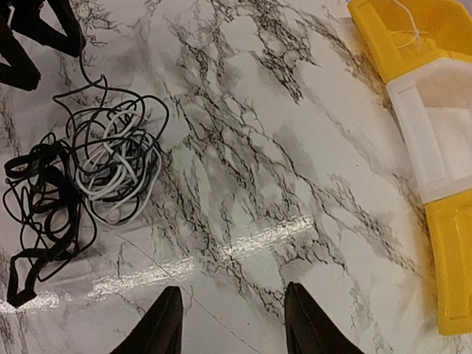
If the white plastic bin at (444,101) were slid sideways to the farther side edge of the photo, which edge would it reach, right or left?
left
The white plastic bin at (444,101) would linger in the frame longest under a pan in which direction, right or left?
right
